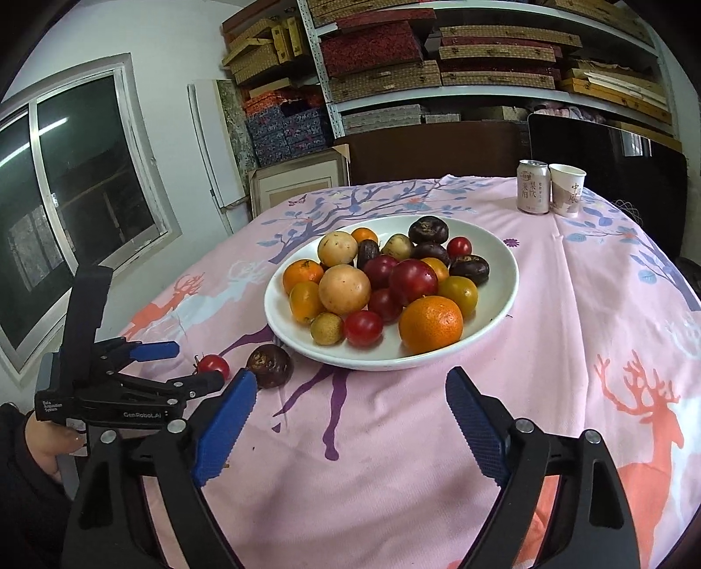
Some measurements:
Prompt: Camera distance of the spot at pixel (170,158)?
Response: 1.021 m

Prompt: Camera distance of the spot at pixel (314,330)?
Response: 0.222 m

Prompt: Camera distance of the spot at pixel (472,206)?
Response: 0.443 m

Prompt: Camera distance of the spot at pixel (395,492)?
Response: 0.125 m

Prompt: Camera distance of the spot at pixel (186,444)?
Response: 0.064 m

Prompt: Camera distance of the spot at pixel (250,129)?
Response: 1.380 m

